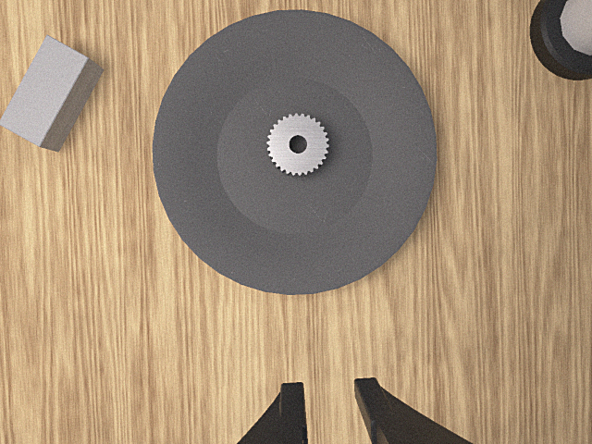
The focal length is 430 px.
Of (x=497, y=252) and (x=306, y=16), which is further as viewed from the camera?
(x=497, y=252)

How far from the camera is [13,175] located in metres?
0.386

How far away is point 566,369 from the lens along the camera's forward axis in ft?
1.298

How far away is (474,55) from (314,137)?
16.9 cm

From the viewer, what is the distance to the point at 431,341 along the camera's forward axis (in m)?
0.393

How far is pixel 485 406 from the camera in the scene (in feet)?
1.297

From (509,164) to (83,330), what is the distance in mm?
418

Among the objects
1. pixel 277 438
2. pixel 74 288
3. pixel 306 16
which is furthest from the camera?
pixel 74 288

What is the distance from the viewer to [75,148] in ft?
1.266

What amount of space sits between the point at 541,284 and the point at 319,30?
1.000 ft

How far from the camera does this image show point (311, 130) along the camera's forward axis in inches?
14.33

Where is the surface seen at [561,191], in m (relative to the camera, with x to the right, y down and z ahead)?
(0.245, -0.028, 0.393)

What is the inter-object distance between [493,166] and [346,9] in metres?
0.196

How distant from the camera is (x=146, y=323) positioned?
0.390m

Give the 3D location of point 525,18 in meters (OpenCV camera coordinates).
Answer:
(0.210, -0.186, 0.389)

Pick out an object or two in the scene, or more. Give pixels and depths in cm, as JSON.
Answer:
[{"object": "plate", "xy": [270, 205], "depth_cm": 38.5}, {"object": "gear", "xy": [298, 132], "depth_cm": 36.4}, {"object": "block", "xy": [51, 94], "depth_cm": 35.4}]

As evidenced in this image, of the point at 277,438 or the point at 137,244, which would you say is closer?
the point at 277,438

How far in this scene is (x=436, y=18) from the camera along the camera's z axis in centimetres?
38.8
